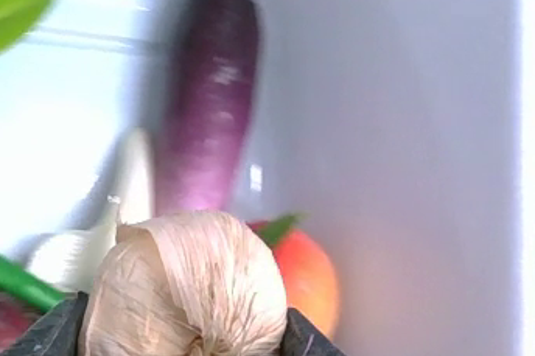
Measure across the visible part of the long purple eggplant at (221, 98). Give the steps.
Actual size: about 3.8 cm
Opposite edges: (170, 89), (253, 104)
Size in the image = sqrt((253 - 170)^2 + (104 - 89)^2) = 84 px
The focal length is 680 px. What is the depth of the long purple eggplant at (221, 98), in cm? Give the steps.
Distance = focal length * actual size / size in the image = 680 * 3.8 / 84 = 30.8 cm
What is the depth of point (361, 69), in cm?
30.0
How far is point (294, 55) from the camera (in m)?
0.338
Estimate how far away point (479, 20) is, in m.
0.247
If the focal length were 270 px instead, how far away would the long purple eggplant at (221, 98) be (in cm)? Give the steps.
Distance = focal length * actual size / size in the image = 270 * 3.8 / 84 = 12.2 cm
